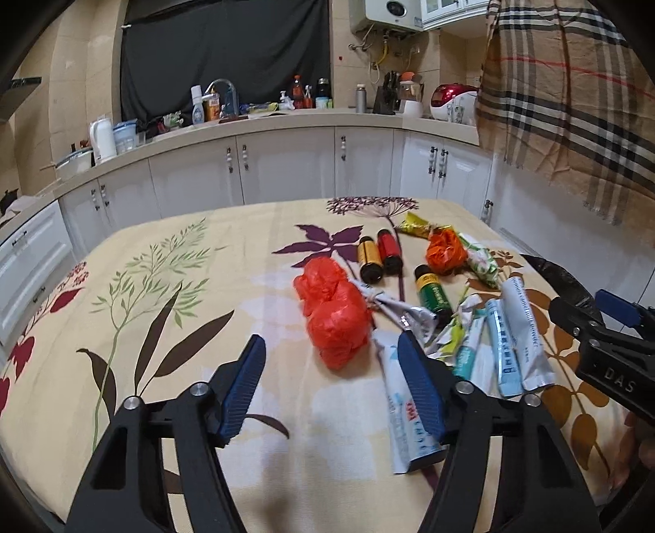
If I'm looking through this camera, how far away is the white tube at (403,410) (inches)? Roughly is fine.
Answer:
5in
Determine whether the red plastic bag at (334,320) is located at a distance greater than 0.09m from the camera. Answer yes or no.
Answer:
yes
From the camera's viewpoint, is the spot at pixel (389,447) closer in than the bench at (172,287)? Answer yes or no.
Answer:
yes
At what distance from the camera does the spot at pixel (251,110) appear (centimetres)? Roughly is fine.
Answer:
125cm
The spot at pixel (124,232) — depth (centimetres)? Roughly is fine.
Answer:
40cm
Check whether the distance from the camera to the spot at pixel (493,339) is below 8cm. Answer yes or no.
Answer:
no
